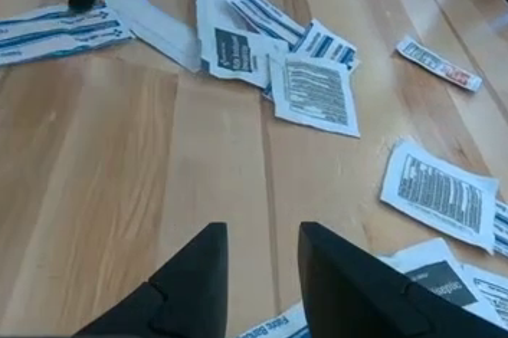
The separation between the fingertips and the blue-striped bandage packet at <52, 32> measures eighteen centimetres.
